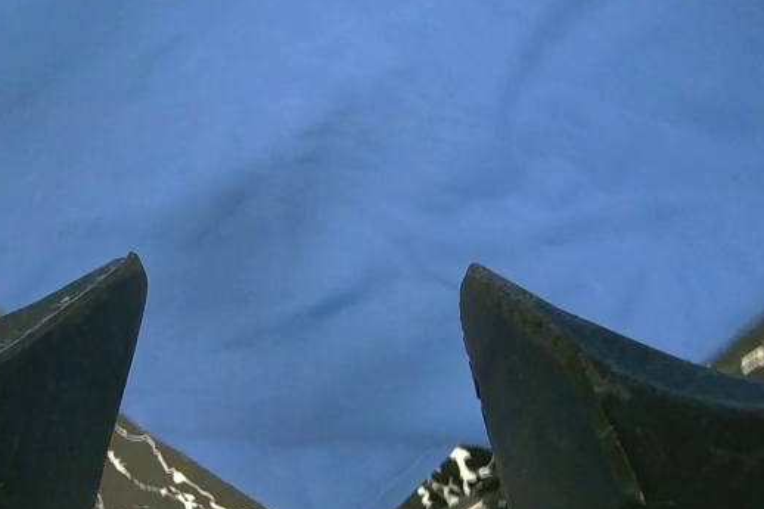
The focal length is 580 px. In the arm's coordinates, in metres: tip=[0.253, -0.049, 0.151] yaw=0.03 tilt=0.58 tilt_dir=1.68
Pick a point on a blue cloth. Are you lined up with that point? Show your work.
Blue cloth: at (320, 77)
Where the gripper would land: (317, 158)
Error right in the picture ≈ 0.001 m
Error up in the picture ≈ 0.038 m
Picture right, in the arm's axes = (cos(yaw), sin(yaw)) = (cos(0.03), sin(0.03)) = (1.000, 0.030)
Picture up, in the arm's axes = (-sin(yaw), cos(yaw)) = (-0.030, 1.000)
Move = error right × picture right + error up × picture up = 0.001 × (1.000, 0.030) + 0.038 × (-0.030, 1.000) = (0.000, 0.038) m
Target = tip + move = (0.253, -0.049) + (0.000, 0.038) = (0.253, -0.011) m
Length of the move = √(0.000² + 0.038²) = 0.038 m
Lined up (within 0.02 m)? 0.038 ≥ 0.02, so no
